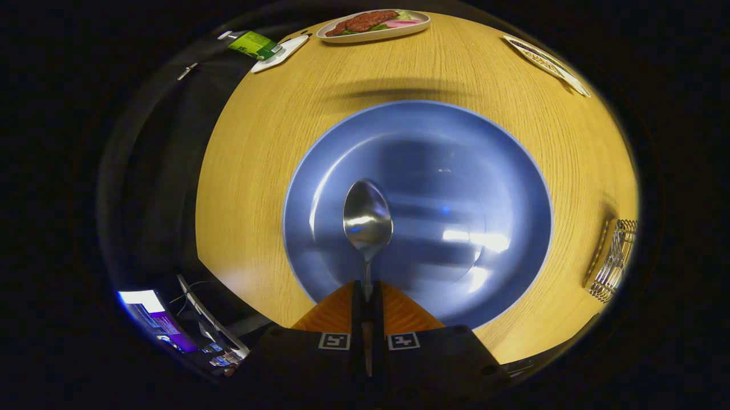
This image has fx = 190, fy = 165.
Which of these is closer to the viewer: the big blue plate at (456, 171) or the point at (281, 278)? big blue plate at (456, 171)
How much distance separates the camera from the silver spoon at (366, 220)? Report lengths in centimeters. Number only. 14.4
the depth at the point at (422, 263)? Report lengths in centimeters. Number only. 13.4
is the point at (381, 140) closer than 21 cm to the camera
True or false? True.
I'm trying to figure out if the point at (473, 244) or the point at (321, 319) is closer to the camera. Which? point at (321, 319)
